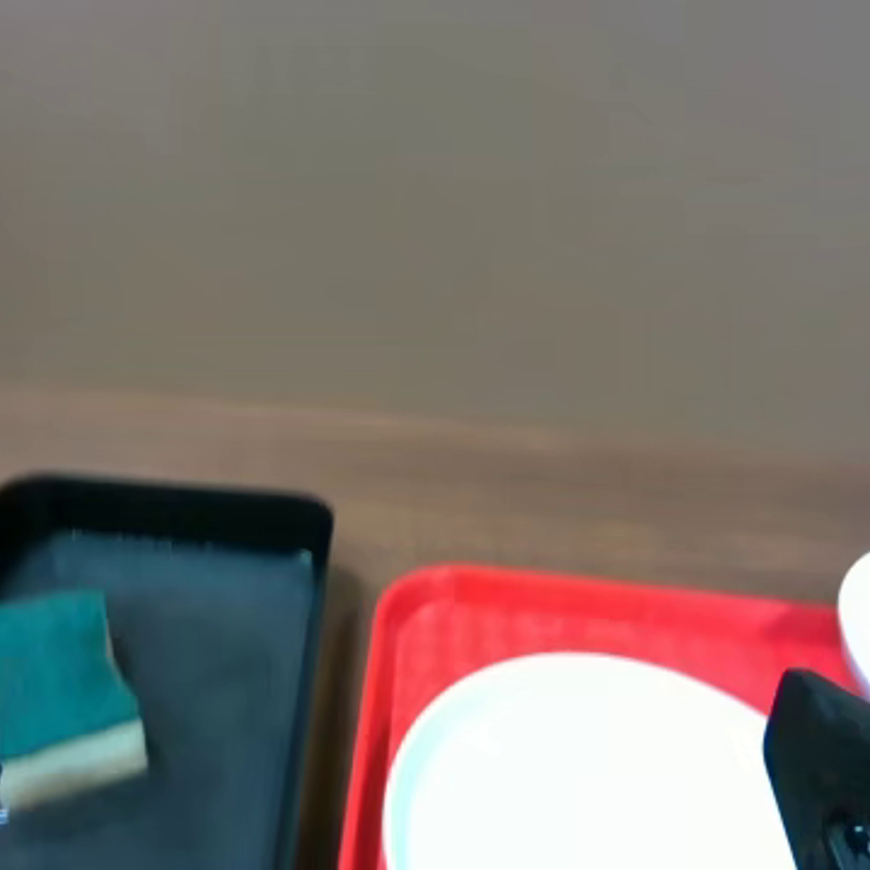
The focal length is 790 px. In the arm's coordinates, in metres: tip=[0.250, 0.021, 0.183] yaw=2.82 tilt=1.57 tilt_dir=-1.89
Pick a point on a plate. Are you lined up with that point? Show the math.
Plate: pixel (578, 764)
Spot straight below the gripper: below the image
Gap right in the image: about 0.099 m
Gap up in the image: about 0.164 m
Image right, in the arm's axes = (cos(yaw), sin(yaw)) = (cos(2.82), sin(2.82)) = (-0.949, 0.316)
Image up, in the arm's axes = (-sin(yaw), cos(yaw)) = (-0.316, -0.949)
Move = gap right * image right + gap up * image up = 0.099 * (-0.949, 0.316) + 0.164 * (-0.316, -0.949) = (-0.146, -0.124) m
New position = tip + move = (0.250, 0.021) + (-0.146, -0.124) = (0.104, -0.103) m
Length of the move = sqrt((-0.146)^2 + (-0.124)^2) = 0.192 m
Lined up (within 0.02 m)? 0.192 >= 0.02, so no
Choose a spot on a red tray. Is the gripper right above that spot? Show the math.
Red tray: pixel (465, 617)
Spot straight below the gripper: below the image
Gap right in the image: about 0.060 m
Gap up in the image: about 0.257 m
Image right, in the arm's axes = (cos(yaw), sin(yaw)) = (cos(2.82), sin(2.82)) = (-0.949, 0.316)
Image up, in the arm's axes = (-sin(yaw), cos(yaw)) = (-0.316, -0.949)
Move = gap right * image right + gap up * image up = 0.060 * (-0.949, 0.316) + 0.257 * (-0.316, -0.949) = (-0.138, -0.225) m
New position = tip + move = (0.250, 0.021) + (-0.138, -0.225) = (0.112, -0.204) m
Length of the move = sqrt((-0.138)^2 + (-0.225)^2) = 0.264 m
Lined up (within 0.02 m)? 0.264 >= 0.02, so no
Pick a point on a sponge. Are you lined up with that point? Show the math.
Sponge: pixel (56, 692)
Spot straight below the gripper: below the image
Gap right in the image: about -0.115 m
Gap up in the image: about 0.161 m
Image right, in the arm's axes = (cos(yaw), sin(yaw)) = (cos(2.82), sin(2.82)) = (-0.949, 0.316)
Image up, in the arm's axes = (-sin(yaw), cos(yaw)) = (-0.316, -0.949)
Move = gap right * image right + gap up * image up = -0.115 * (-0.949, 0.316) + 0.161 * (-0.316, -0.949) = (0.058, -0.189) m
New position = tip + move = (0.250, 0.021) + (0.058, -0.189) = (0.308, -0.168) m
Length of the move = sqrt(0.058^2 + (-0.189)^2) = 0.198 m
Lined up (within 0.02 m)? 0.198 >= 0.02, so no
